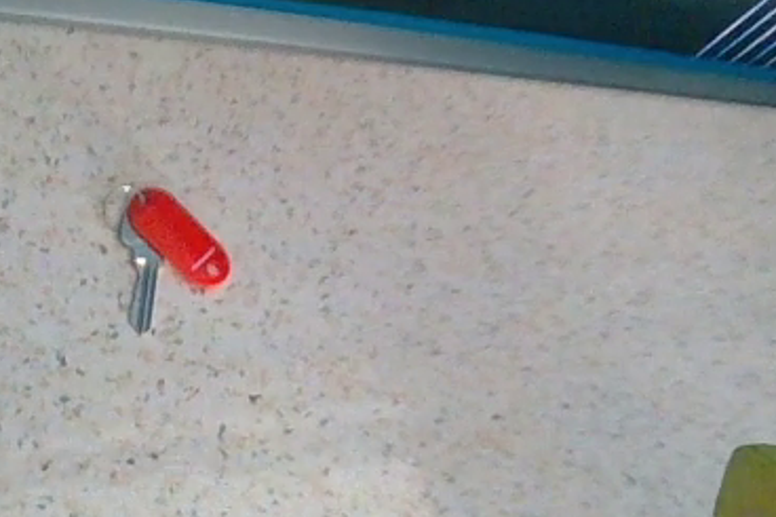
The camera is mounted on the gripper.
Estimate depth: the plain red key at (178, 239). Measure in centimeters.
=> Looking through the camera, the plain red key at (178, 239) is about 32.5 cm away.
Is the gripper lined up with the plain red key at (178, 239) to within 5 cm? (Y/N)
=> N
